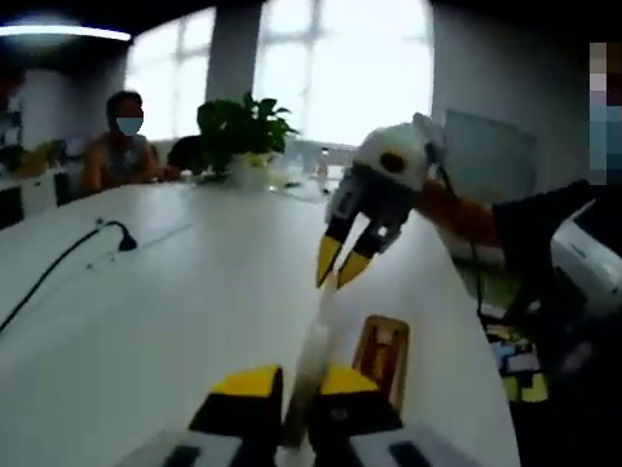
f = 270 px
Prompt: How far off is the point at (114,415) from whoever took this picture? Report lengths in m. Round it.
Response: about 0.14 m

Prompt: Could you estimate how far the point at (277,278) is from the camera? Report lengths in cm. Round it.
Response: about 39 cm

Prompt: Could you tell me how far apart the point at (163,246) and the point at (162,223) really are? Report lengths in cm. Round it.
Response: about 15 cm

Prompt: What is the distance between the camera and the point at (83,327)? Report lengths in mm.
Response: about 215 mm

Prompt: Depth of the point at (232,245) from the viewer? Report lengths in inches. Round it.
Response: about 19 in

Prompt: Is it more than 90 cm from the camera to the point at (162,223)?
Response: no

